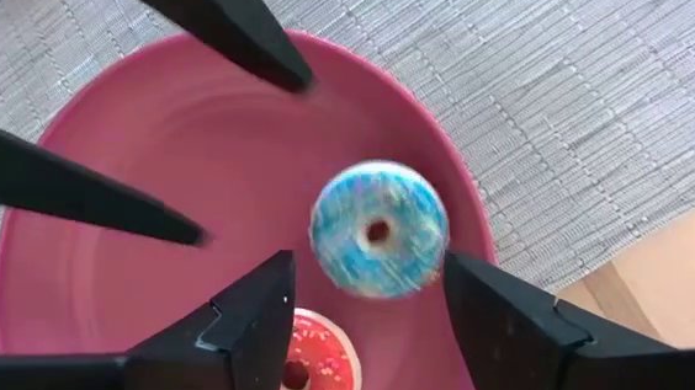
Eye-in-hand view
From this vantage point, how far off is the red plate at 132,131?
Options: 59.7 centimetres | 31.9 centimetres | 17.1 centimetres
17.1 centimetres
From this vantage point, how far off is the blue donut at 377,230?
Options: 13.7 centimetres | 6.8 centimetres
13.7 centimetres
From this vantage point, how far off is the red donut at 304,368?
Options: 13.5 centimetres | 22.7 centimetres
13.5 centimetres
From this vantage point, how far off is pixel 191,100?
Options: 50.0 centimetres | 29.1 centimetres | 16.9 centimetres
16.9 centimetres
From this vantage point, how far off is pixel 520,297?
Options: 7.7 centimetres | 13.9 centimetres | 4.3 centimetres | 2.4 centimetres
7.7 centimetres
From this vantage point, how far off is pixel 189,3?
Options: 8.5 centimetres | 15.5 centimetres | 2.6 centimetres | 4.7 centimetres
8.5 centimetres
